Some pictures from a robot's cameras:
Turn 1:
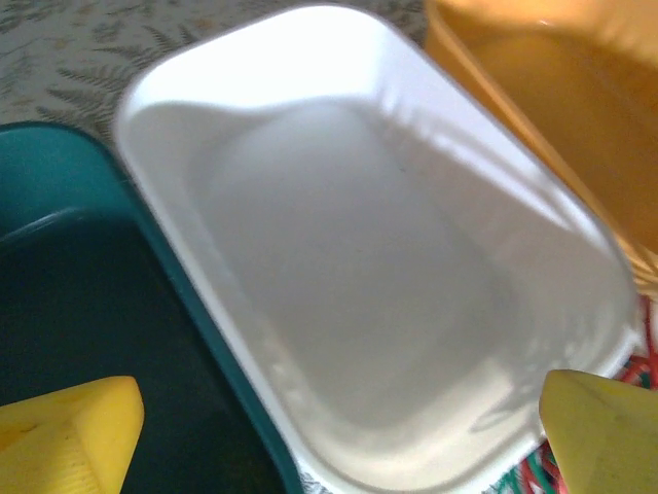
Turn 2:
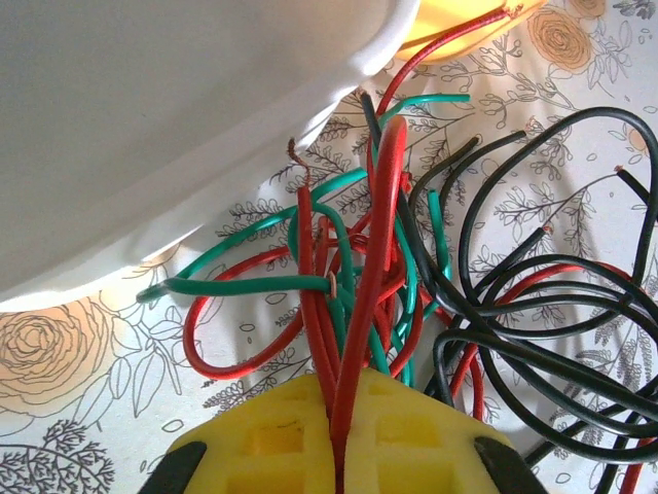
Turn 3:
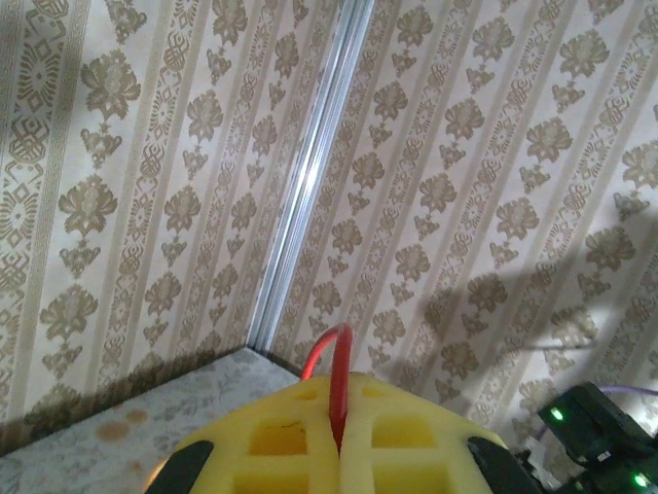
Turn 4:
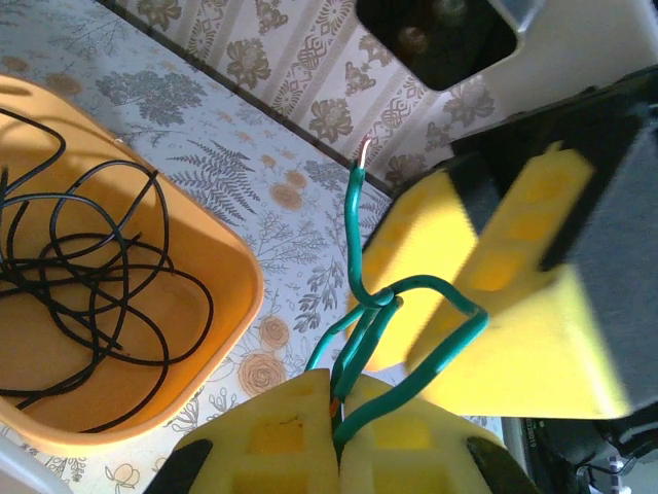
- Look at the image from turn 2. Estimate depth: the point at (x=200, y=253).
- approximately 0.130 meters
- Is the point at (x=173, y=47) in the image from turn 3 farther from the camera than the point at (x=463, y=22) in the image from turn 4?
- yes
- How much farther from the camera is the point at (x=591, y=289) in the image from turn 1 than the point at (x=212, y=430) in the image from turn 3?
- 0.118 meters
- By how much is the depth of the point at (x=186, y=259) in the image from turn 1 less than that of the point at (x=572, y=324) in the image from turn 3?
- 0.480 meters
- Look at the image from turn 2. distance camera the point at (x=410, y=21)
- approximately 0.094 meters
